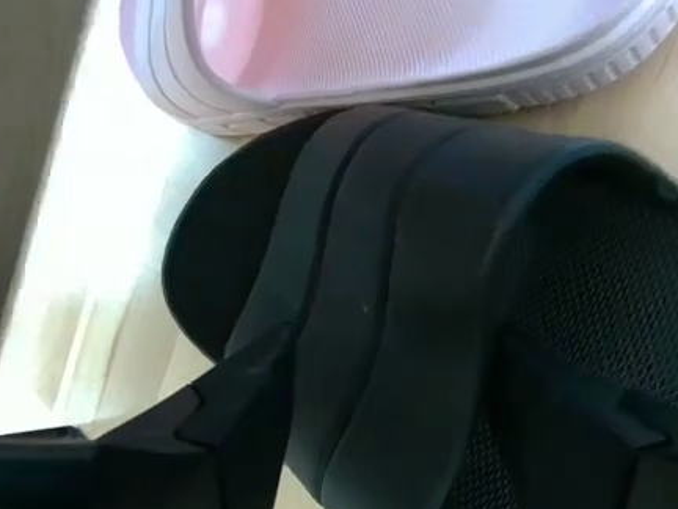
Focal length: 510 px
is the pink slide at pixel [421, 38] further away than 30 centimetres from cam
Answer in JSON. Answer: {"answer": false}
Looking at this photo, is the point at [669, 418] farther from the camera than the point at [266, 52]? Answer in JSON. Answer: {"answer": false}
How far is the point at [379, 35] from the pink slide at pixel [421, 38] (cm)? Answer in JSON. Answer: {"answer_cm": 2.1}
What's the distance between the point at [266, 52] and the point at [661, 464] (cm)? Answer in JSON. Answer: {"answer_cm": 23.2}
Find the distance between the point at [595, 74] and the camera. [cm] Answer in JSON. Answer: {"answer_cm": 14.9}
